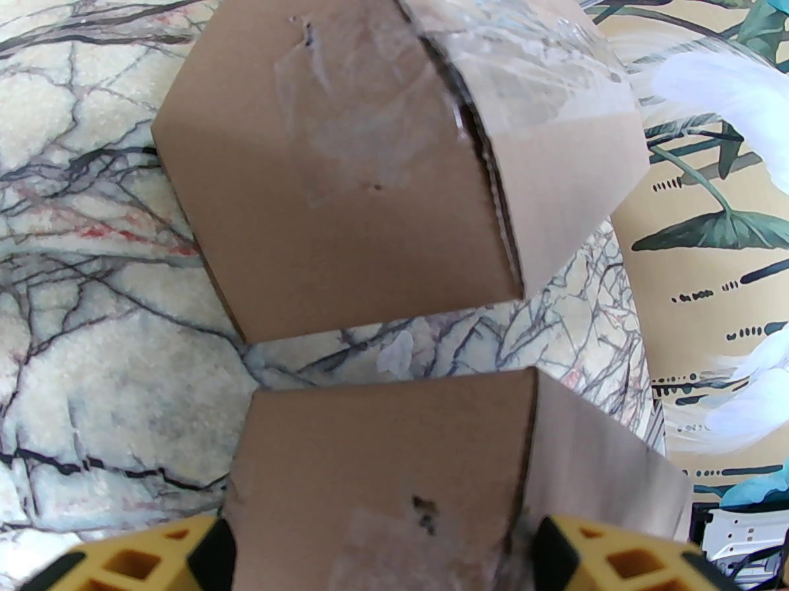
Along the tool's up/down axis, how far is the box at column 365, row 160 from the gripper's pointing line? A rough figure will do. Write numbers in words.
up seventy millimetres
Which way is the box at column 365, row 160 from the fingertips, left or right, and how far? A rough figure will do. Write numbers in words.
right three millimetres
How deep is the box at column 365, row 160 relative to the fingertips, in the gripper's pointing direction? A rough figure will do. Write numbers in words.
fifty-nine millimetres
